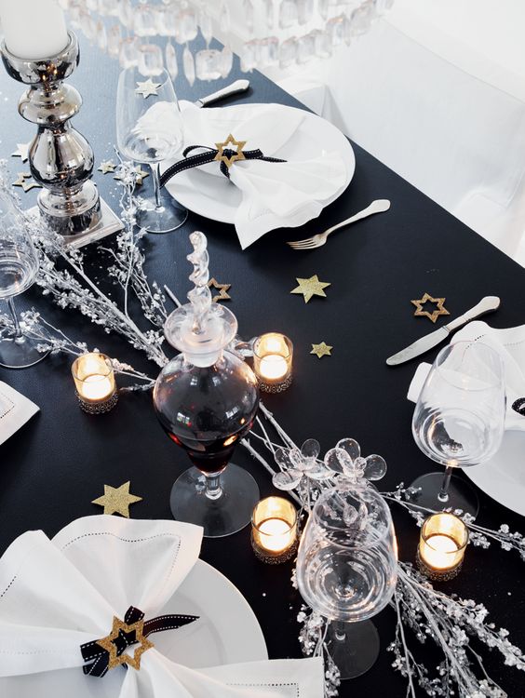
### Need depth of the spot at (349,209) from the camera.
Roughly 1.712 meters from the viewpoint.

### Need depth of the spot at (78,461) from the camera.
Roughly 1.416 meters from the viewpoint.

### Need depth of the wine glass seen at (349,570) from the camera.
Roughly 1.249 meters from the viewpoint.

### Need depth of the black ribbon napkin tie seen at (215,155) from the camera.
Roughly 1.705 meters from the viewpoint.

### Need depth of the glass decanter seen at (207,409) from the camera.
Roughly 1.263 meters from the viewpoint.

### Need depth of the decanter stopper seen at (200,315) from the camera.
Roughly 1.230 meters from the viewpoint.

